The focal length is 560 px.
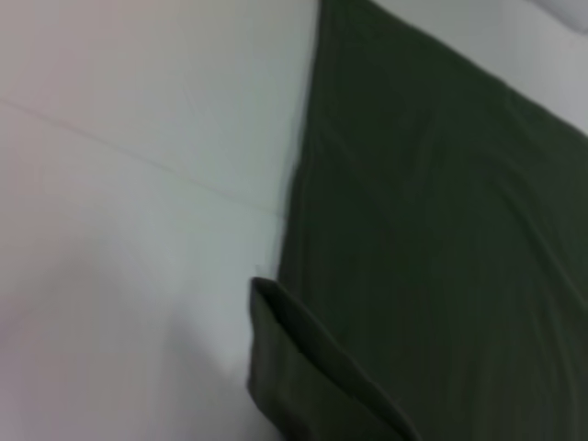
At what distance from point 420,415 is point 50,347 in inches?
8.21

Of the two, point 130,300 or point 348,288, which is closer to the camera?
point 130,300

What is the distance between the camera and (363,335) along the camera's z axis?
0.342 meters

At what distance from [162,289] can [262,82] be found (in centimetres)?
19.0

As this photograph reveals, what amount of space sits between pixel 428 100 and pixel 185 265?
1.019 feet

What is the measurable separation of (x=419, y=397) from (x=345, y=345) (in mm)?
57

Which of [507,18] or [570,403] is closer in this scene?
[570,403]

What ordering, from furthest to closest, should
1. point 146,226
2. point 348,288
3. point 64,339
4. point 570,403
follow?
1. point 570,403
2. point 348,288
3. point 146,226
4. point 64,339

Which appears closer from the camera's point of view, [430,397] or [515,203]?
[430,397]

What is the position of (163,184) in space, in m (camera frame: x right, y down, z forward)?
(-0.072, -0.023, 0.324)

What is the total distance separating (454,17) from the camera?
630mm

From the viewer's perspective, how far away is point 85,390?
0.250 m

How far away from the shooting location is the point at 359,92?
18.34 inches

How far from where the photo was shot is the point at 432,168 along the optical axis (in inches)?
18.38

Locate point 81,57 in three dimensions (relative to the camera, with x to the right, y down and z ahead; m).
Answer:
(-0.123, -0.099, 0.337)

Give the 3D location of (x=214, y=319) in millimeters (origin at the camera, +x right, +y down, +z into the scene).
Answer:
(-39, 51, 299)

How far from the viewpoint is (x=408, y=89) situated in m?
0.507

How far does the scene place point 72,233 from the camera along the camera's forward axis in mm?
281

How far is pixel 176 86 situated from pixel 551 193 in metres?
0.379

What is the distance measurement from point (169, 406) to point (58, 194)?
0.120 meters

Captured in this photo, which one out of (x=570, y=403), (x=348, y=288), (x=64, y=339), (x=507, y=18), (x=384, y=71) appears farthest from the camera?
(x=507, y=18)

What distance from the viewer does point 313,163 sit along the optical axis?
1.298 ft

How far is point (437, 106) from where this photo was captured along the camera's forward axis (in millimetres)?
518
